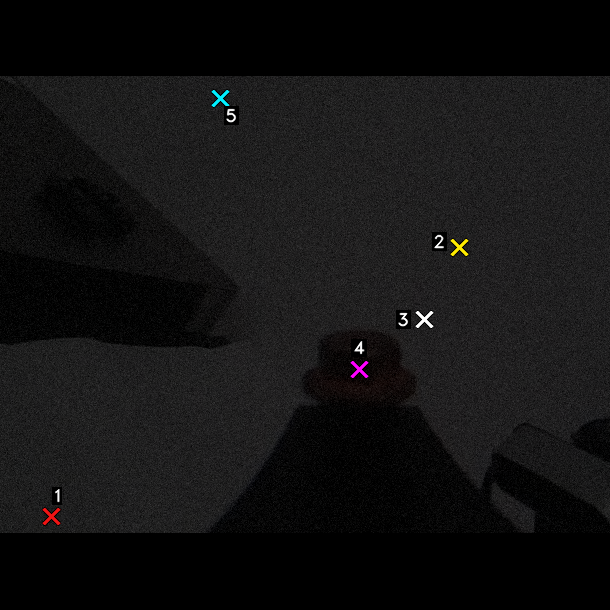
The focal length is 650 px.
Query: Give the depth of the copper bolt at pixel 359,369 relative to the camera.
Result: ~4.3 inches
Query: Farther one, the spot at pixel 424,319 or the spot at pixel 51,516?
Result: The spot at pixel 424,319
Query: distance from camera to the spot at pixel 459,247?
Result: ~30.3 inches
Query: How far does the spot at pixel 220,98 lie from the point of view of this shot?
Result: ~37.3 inches
